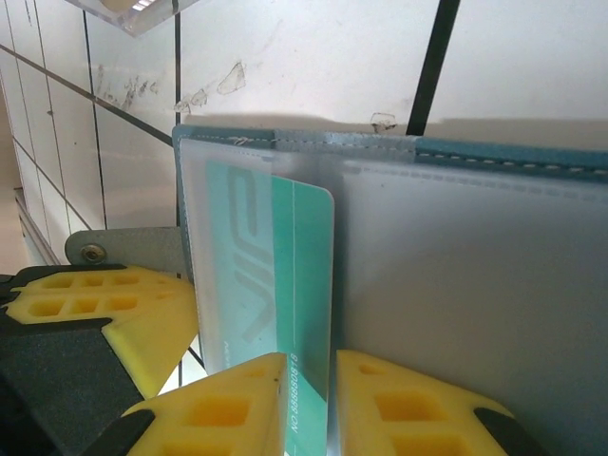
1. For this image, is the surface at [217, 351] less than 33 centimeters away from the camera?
Yes.
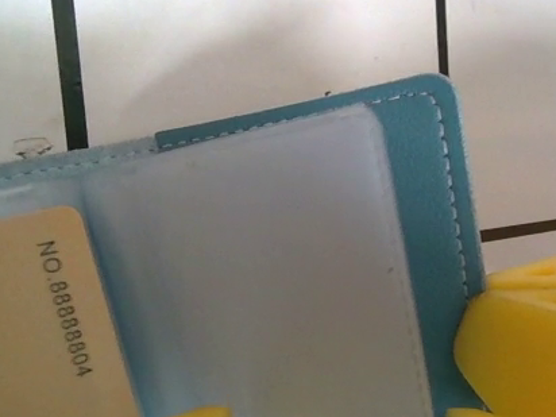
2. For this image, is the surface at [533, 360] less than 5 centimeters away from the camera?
No.
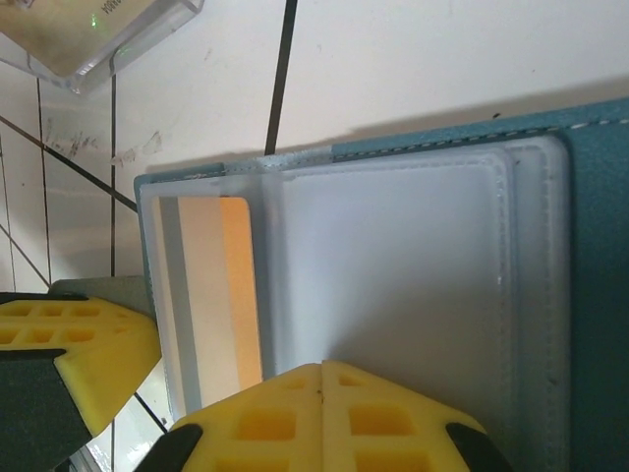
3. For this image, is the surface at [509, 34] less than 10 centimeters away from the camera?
Yes.
